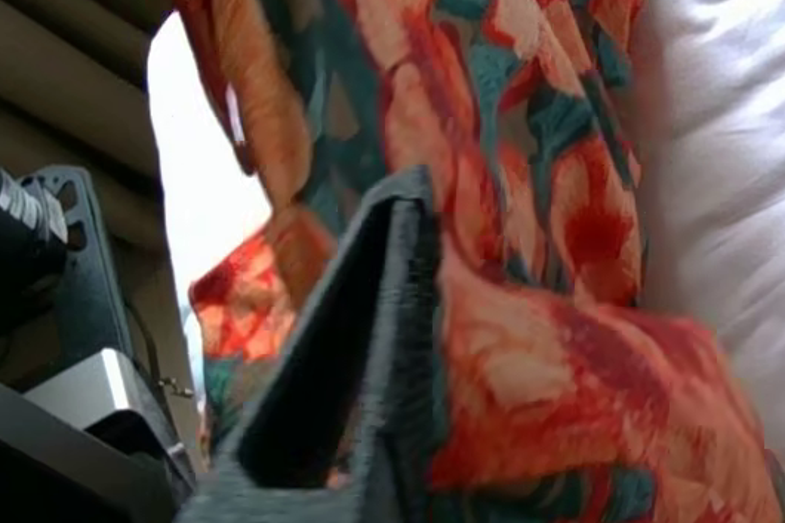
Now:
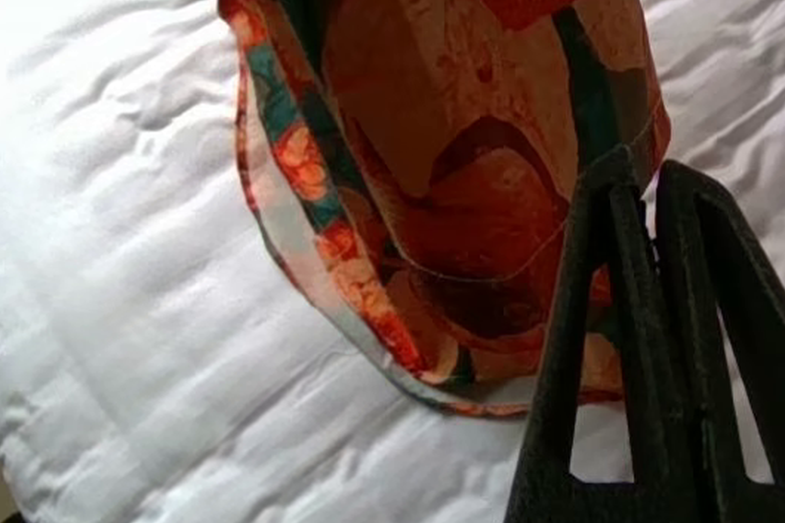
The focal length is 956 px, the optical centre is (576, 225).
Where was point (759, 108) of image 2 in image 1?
out of view
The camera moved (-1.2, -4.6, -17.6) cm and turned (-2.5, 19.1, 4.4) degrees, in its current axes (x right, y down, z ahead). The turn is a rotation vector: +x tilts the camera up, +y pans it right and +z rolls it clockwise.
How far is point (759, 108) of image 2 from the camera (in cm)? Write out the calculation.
In image 1: out of view, so can't triangulate
Estimated depth: about 66.9 cm
